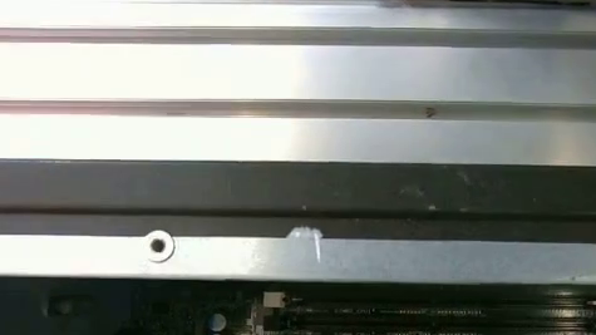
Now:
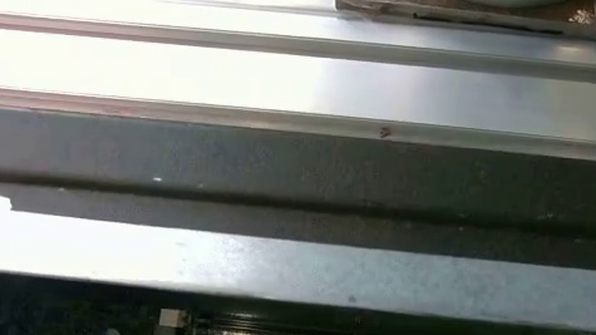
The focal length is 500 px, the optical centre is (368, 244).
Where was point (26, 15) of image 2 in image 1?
[82, 27]
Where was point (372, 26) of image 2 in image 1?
[411, 12]
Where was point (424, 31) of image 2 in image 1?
[461, 13]
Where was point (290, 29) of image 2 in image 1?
[334, 20]
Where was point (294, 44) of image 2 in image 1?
[339, 35]
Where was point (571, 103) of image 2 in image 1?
out of view
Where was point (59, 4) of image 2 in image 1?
[112, 13]
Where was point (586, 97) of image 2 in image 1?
out of view
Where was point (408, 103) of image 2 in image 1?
[451, 83]
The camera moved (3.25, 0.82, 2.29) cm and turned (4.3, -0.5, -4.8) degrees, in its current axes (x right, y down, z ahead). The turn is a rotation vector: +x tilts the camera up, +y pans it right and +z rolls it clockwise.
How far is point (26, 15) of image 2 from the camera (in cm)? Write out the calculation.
In image 1: (82, 27)
Lens distortion: small
Corrected for the turn = (82, 27) rotated by (-4.3, 0.5, 4.8) degrees = (113, 49)
Parallax in x = 113 - 26 = 87 px
Pixels from centre = 113 - 368 = -255 px
Depth = (focal length * move right - pixels from centre * move ahead) / parallax = (500 * 3.25 - (-255) * 2.29) / 87 = (1625 - (-583.95)) / 87 = 2208.95 / 87 = 25.4 cm
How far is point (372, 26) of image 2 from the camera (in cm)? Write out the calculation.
In image 1: (411, 12)
Lens distortion: small
Corrected for the turn = (411, 12) rotated by (-4.3, 0.5, 4.8) degrees = (431, 60)
Parallax in x = 431 - 372 = 59 px
Pixels from centre = 431 - 368 = 63 px
Depth = (focal length * move right - pixels from centre * move ahead) / parallax = (500 * 3.25 - 63 * 2.29) / 59 = (1625 - 144.27) / 59 = 1480.73 / 59 = 25.1 cm
